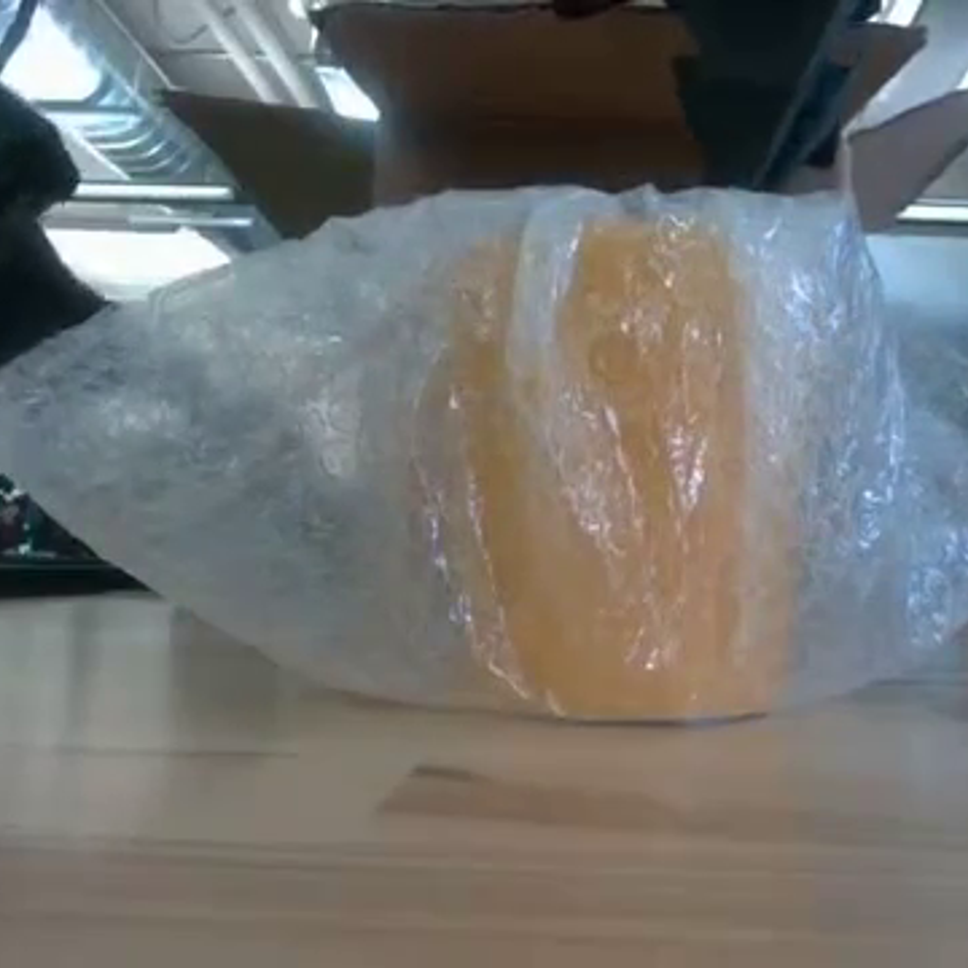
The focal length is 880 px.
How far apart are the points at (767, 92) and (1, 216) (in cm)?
31.3
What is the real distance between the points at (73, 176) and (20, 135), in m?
0.043
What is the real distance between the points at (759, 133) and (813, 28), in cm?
3.0
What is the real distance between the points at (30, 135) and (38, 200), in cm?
3.6
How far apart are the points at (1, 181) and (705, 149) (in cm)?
28.5
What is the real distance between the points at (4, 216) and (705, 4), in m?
0.298
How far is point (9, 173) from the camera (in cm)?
34.7
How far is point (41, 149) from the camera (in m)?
0.354
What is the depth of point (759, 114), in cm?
24.5
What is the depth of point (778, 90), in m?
0.243
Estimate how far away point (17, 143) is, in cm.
34.1
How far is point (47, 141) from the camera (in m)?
0.353
